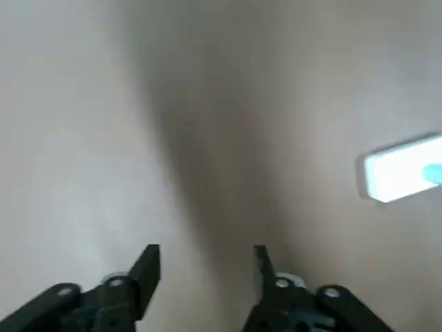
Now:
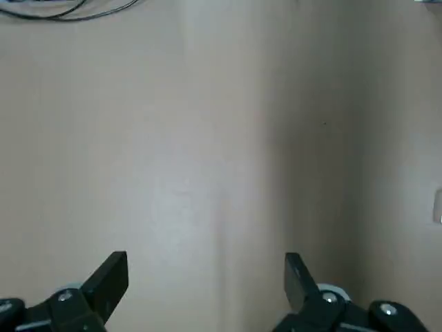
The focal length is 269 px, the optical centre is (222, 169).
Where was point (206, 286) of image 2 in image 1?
out of view
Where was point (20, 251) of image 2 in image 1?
out of view
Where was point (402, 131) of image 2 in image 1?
[296, 96]
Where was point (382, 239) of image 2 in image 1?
[311, 239]
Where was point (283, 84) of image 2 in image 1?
[107, 80]
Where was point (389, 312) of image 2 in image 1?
on the gripper
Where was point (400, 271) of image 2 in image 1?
[340, 265]
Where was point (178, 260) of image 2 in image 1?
out of view
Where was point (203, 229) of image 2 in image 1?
hidden
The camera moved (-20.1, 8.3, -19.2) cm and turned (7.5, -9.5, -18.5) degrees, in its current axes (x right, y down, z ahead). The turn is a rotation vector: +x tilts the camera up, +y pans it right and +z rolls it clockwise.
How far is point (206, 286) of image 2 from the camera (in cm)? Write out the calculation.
In image 1: out of view, so can't triangulate
Estimated depth ≈ 65.5 cm
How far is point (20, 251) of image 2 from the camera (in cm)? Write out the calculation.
In image 1: out of view, so can't triangulate
Estimated depth ≈ 65.8 cm
